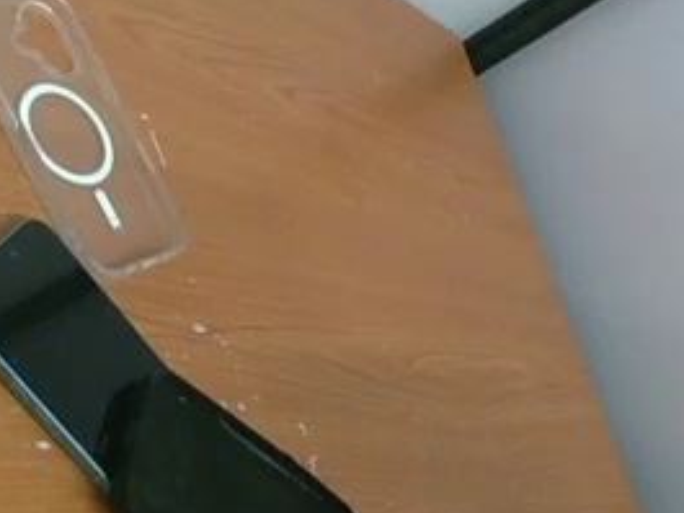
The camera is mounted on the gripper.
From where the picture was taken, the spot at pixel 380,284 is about 66.6 cm away.
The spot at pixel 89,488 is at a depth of 40.1 cm.
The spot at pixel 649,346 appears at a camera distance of 90.5 cm.
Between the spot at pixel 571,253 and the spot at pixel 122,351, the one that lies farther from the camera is the spot at pixel 571,253.
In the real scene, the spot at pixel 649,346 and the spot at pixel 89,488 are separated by 62.8 cm, point to point.
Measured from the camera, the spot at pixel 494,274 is 82.2 cm away.
